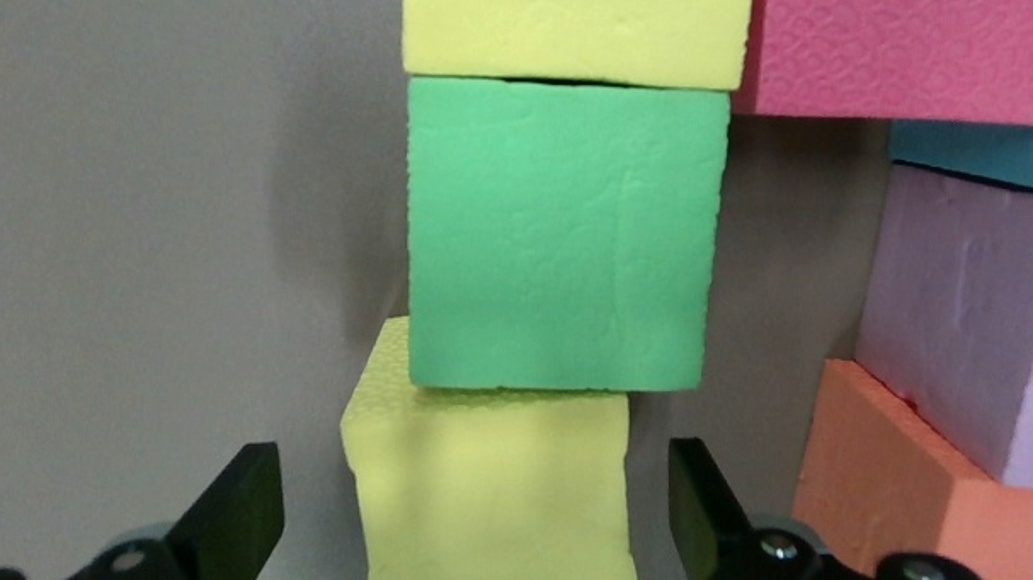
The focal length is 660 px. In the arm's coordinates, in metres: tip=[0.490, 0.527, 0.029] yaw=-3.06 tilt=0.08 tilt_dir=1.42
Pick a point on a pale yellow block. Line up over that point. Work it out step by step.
Pale yellow block: pixel (490, 492)
Spot straight below the gripper: (476, 449)
Offset right in the image: about 0.006 m
Offset up in the image: about 0.009 m, after correcting for the viewing angle (in raw pixels, the point is below the landing spot)
Image right, in the arm's axes = (cos(yaw), sin(yaw)) = (cos(-3.06), sin(-3.06)) = (-0.997, -0.082)
Image up, in the arm's axes = (-sin(yaw), cos(yaw)) = (0.082, -0.997)
Move = offset right * image right + offset up * image up = 0.006 * (-0.997, -0.082) + 0.009 * (0.082, -0.997) = (-0.005, -0.009) m
Target = tip + move = (0.490, 0.527) + (-0.005, -0.009) = (0.485, 0.518) m
Distance to move = sqrt((-0.005)^2 + (-0.009)^2) = 0.010 m
Lined up already (within 0.02 m)? 0.010 < 0.02, so yes
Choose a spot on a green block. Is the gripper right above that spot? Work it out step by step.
Green block: pixel (567, 199)
Spot straight below the gripper: (476, 449)
Offset right in the image: about 0.021 m
Offset up in the image: about 0.069 m
Image right, in the arm's axes = (cos(yaw), sin(yaw)) = (cos(-3.06), sin(-3.06)) = (-0.997, -0.082)
Image up, in the arm's axes = (-sin(yaw), cos(yaw)) = (0.082, -0.997)
Move = offset right * image right + offset up * image up = 0.021 * (-0.997, -0.082) + 0.069 * (0.082, -0.997) = (-0.015, -0.071) m
Target = tip + move = (0.490, 0.527) + (-0.015, -0.071) = (0.475, 0.456) m
Distance to move = sqrt((-0.015)^2 + (-0.071)^2) = 0.073 m
Lined up (within 0.02 m)? 0.073 >= 0.02, so no
